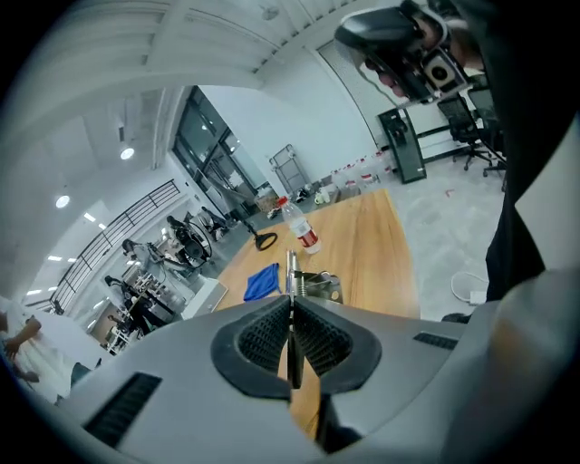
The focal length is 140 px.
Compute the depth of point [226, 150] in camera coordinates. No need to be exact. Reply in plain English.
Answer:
I'd say 3.3 m.
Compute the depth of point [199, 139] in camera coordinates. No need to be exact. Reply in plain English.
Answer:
I'd say 3.3 m.
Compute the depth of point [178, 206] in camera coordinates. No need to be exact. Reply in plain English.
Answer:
I'd say 4.5 m.
